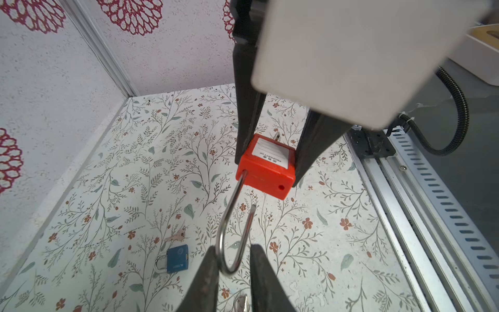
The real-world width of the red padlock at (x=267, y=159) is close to 1.5 inches.
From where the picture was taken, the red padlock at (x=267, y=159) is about 4.8 inches away.
